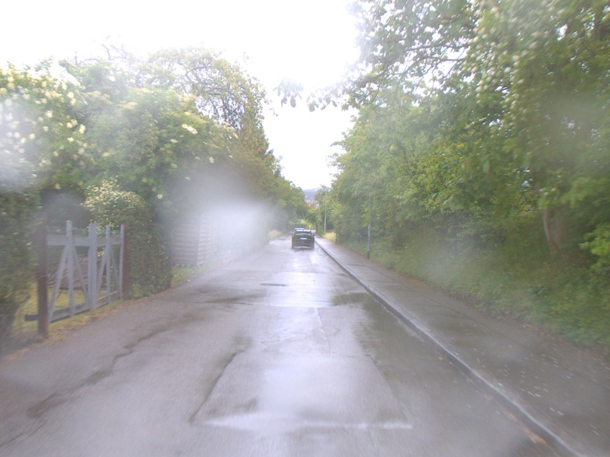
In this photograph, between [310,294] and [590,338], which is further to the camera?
[310,294]

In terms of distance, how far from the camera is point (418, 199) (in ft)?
64.4

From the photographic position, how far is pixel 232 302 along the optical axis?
14566 millimetres

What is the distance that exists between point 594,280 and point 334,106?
20.0ft

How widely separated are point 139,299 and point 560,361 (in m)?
8.73

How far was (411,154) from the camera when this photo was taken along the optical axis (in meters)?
20.7

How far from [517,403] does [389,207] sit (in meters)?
24.6

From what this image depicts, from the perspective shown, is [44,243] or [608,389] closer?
[608,389]

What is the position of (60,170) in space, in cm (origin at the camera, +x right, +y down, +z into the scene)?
(-534, -122, 1517)

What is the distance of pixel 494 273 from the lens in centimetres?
1439

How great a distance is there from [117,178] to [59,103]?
109 inches

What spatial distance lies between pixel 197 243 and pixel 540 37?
1878 centimetres

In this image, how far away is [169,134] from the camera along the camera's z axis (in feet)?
50.6

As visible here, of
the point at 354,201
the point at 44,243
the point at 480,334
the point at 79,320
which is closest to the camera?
the point at 44,243

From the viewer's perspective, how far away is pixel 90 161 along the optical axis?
15.9 metres

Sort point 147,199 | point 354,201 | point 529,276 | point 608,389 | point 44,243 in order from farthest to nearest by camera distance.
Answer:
point 354,201
point 147,199
point 529,276
point 44,243
point 608,389

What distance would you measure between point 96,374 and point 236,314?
5.28 meters

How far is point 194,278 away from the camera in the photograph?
20.4 metres

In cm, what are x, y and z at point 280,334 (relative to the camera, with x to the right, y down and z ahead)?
(-37, 151, 1035)

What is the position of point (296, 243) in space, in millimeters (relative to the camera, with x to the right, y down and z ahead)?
(-631, 1039, 52363)

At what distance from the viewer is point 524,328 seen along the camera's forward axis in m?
10.1

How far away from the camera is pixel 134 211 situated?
1373 centimetres

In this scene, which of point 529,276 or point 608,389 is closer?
point 608,389
